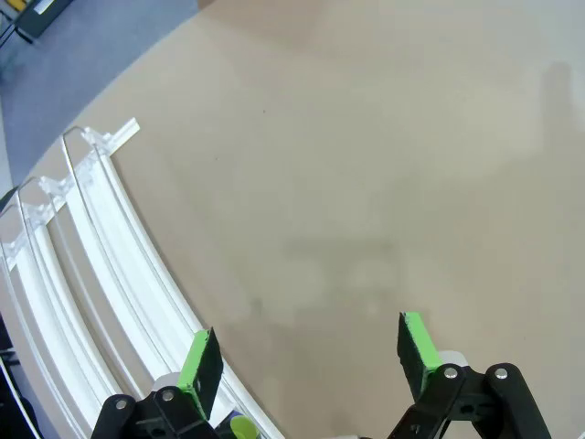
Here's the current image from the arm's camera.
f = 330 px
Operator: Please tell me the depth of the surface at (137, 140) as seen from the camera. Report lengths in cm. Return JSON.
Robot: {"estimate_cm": 28.5}
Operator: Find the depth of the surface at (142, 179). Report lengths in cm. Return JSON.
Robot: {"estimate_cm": 27.8}
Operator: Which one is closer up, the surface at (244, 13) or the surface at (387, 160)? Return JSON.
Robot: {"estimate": "surface at (387, 160)"}
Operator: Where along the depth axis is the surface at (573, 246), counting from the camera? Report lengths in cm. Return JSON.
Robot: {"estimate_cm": 21.2}
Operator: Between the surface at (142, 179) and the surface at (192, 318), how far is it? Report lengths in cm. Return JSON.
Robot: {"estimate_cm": 13.1}
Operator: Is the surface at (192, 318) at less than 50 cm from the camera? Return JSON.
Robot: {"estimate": true}
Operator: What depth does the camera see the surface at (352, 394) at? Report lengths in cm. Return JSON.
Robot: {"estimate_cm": 22.7}
